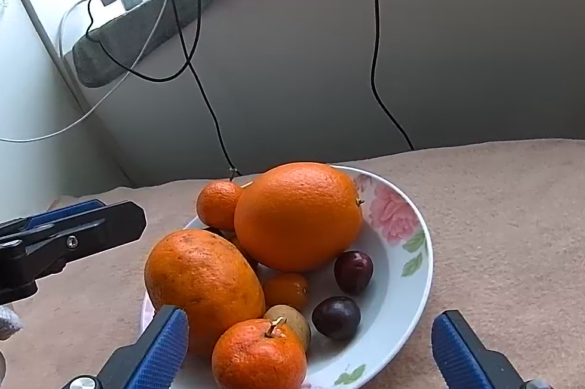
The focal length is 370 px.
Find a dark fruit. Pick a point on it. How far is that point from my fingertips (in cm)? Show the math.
Where the fingertips would meet: pixel (310, 316), depth ≈ 12.9 cm
Dark fruit: pixel (336, 318), depth ≈ 17.7 cm
Forward = object depth − fingertip depth = 17.7 − 12.9 = 4.8 cm
Right of the fingertips ≈ 1.3 cm
Down from the fingertips ≈ 1.5 cm
Distance = √(forward² + right² + down²) = √(4.8² + 1.3² + 1.5²) = 5.2 cm
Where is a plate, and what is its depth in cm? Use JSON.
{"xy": [395, 238], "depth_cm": 20.2}
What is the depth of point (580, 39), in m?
0.28
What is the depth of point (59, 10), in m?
0.45
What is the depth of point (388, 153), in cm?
44.5
